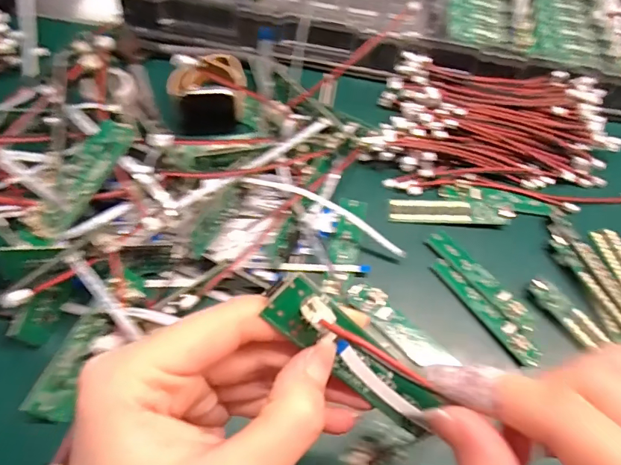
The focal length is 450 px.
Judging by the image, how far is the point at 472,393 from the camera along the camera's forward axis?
12.8 cm

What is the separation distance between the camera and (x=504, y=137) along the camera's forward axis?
1.087 ft

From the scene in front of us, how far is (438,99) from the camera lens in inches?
13.00

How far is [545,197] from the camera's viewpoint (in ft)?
1.045

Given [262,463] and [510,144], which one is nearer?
[262,463]

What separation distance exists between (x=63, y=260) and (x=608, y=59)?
0.441 m

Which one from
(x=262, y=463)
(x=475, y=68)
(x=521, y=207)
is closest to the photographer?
(x=262, y=463)

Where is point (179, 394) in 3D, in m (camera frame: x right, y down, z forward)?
(-0.037, 0.046, 0.133)

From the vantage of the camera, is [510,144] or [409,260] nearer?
[409,260]

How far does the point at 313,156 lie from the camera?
0.318 m

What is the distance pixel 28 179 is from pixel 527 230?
30.6cm

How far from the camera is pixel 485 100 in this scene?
0.336 metres

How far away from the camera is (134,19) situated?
394mm

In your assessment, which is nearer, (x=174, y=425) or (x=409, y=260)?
(x=174, y=425)

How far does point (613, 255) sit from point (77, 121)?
35.9 centimetres

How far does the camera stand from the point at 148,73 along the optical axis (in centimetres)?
36.2

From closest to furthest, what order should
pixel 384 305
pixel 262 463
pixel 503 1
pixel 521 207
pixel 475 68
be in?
pixel 262 463
pixel 384 305
pixel 521 207
pixel 475 68
pixel 503 1

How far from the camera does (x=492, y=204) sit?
31.2 centimetres

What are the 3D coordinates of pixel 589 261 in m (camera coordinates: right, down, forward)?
(0.188, 0.020, 0.286)

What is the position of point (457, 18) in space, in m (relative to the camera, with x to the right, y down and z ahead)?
(0.136, -0.198, 0.403)

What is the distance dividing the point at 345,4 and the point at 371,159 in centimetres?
18.7

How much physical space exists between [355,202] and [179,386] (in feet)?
0.681
